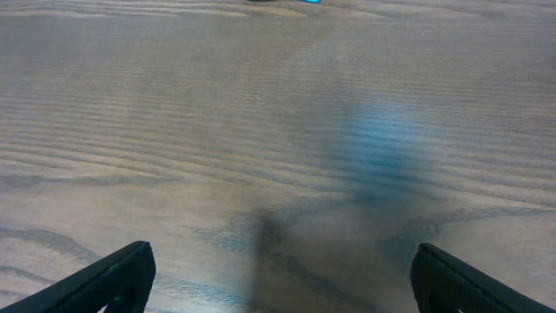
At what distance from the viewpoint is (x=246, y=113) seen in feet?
0.760

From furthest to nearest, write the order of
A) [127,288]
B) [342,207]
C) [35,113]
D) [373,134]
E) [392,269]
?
[35,113] > [373,134] > [342,207] > [392,269] > [127,288]

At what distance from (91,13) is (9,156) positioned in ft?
0.591

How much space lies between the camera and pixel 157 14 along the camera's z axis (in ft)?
0.989

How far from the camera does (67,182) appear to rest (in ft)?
0.717

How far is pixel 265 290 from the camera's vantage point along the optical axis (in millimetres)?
171

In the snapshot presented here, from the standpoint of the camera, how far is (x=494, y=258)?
0.167 m

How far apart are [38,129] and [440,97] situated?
340 mm

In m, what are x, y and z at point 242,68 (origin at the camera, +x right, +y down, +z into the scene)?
(-0.033, -0.080, 0.254)

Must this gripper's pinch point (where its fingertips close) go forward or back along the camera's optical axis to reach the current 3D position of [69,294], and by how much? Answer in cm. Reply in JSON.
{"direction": "back", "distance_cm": 3.5}

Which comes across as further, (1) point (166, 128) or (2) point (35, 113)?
(2) point (35, 113)

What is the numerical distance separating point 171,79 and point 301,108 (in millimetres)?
123

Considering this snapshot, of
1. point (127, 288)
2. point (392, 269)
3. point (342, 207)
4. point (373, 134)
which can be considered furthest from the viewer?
point (373, 134)

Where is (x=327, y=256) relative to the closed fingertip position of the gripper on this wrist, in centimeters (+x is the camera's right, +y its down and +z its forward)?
(3.0, 2.9, 8.1)

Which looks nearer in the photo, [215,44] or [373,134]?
[373,134]

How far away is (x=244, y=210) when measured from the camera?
0.195m

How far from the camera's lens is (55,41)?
298 mm

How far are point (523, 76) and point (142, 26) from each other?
35.4cm

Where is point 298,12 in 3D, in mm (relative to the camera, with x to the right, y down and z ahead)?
(18, -144, 281)

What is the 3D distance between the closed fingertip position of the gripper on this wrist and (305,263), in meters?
0.088

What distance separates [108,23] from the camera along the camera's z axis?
0.302 meters

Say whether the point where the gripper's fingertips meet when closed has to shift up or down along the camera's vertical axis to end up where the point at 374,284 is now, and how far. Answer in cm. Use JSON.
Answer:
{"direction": "down", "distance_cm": 4.2}

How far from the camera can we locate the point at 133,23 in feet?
0.978

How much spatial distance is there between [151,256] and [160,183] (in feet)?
0.407

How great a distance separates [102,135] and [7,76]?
0.145m

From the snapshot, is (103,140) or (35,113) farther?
(35,113)

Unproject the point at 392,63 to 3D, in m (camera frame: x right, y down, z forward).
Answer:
(0.096, -0.080, 0.240)
